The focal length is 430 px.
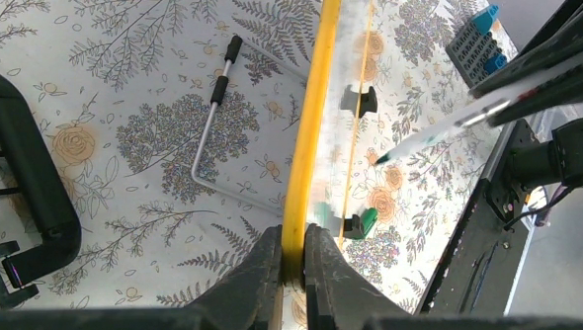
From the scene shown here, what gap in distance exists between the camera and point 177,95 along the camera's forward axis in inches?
14.42

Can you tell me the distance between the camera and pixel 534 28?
80.4cm

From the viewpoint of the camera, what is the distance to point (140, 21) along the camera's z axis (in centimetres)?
36.5

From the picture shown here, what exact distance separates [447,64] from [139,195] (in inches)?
18.93

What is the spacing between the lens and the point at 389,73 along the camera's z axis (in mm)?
538

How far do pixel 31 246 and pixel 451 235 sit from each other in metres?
0.452

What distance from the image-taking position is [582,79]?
0.168m

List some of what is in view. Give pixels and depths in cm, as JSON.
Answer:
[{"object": "bent metal rod", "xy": [202, 148], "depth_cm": 36.6}]

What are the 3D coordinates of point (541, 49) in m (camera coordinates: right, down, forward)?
(0.104, -0.048, 0.174)

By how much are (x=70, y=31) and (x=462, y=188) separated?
48.4 centimetres

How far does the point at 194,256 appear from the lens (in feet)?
1.111

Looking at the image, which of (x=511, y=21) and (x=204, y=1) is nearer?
(x=204, y=1)

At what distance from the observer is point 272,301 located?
81 mm

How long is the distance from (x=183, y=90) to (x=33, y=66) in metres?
0.110

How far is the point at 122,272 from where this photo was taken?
30.6 cm

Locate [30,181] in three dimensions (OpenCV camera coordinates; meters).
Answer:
(-0.165, 0.010, 0.271)

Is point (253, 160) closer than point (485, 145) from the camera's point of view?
Yes

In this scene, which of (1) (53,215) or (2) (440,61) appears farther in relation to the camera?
(2) (440,61)
